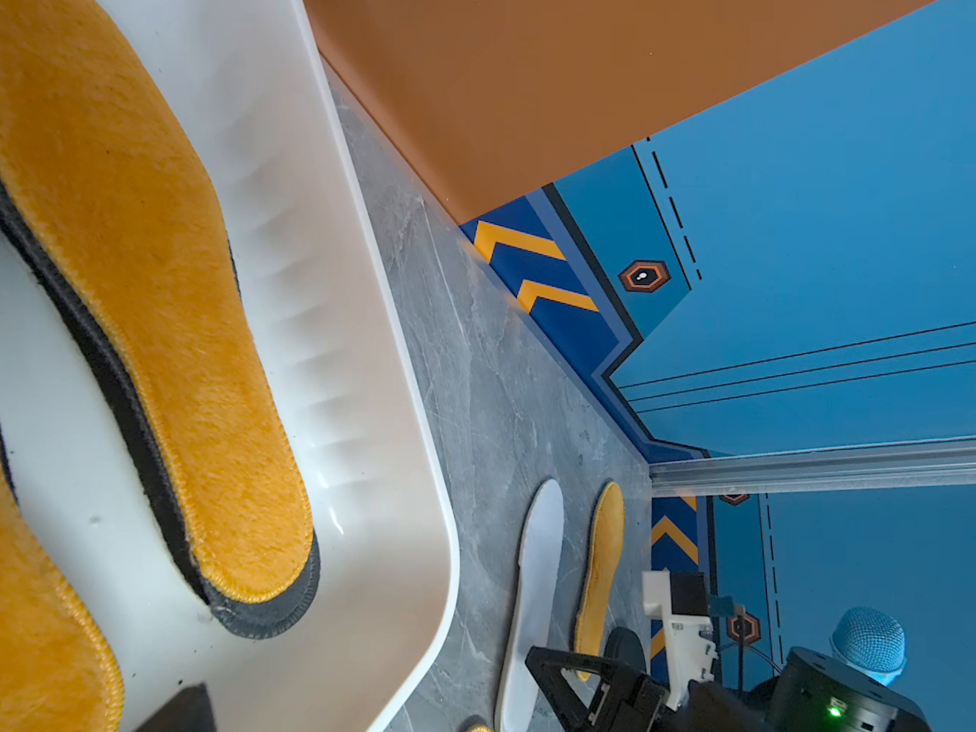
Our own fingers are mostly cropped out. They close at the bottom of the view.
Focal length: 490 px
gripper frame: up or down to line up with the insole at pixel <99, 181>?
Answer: up
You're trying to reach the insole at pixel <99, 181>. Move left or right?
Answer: left
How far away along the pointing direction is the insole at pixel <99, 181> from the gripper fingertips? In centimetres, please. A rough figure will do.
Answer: 13
